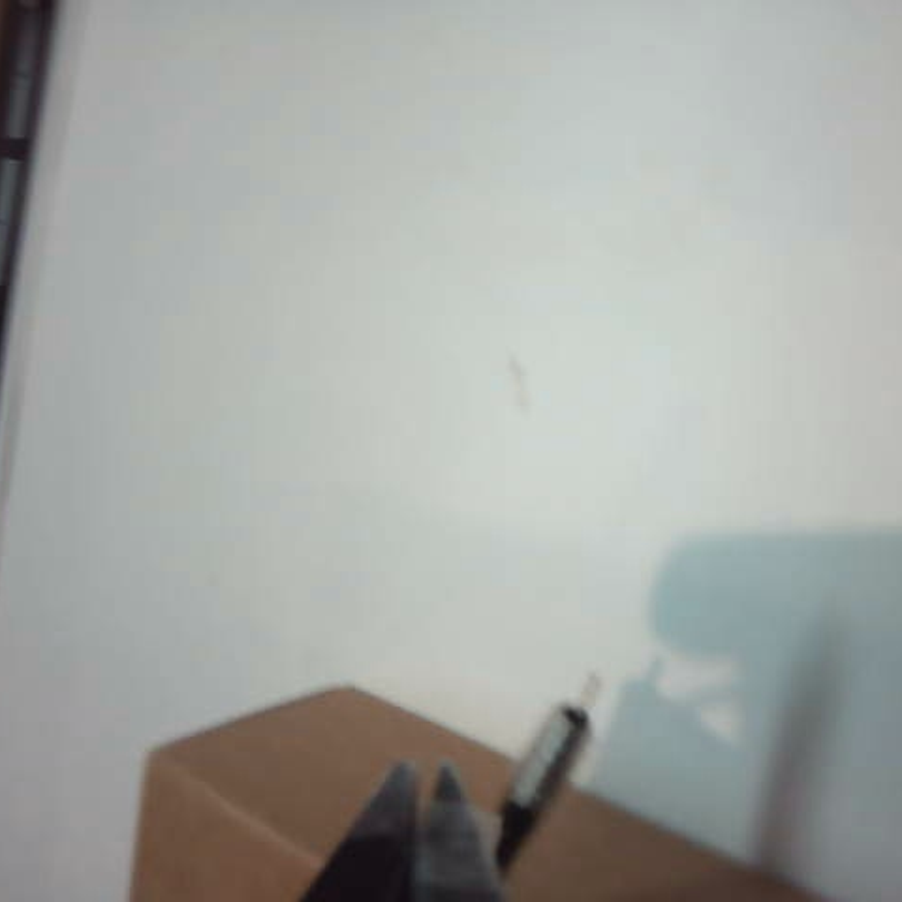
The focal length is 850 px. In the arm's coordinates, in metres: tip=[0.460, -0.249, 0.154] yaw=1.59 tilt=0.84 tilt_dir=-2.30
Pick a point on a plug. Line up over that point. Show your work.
Plug: pixel (547, 762)
Where the gripper would land: (797, 652)
Offset right in the image: about -0.018 m
Offset up in the image: about -0.013 m
Image right, in the arm's axes = (cos(yaw), sin(yaw)) = (cos(1.59), sin(1.59)) = (-0.019, 1.000)
Image up, in the arm's axes = (-sin(yaw), cos(yaw)) = (-1.000, -0.019)
Move = offset right * image right + offset up * image up = -0.018 * (-0.019, 1.000) + (-0.013) * (-1.000, -0.019) = (0.013, -0.018) m
Goal = tip + move = (0.460, -0.249) + (0.013, -0.018) = (0.473, -0.267) m
Distance to move = sqrt(0.013^2 + (-0.018)^2) = 0.022 m
Lined up before the move (within 0.02 m)? 0.022 >= 0.02, so no
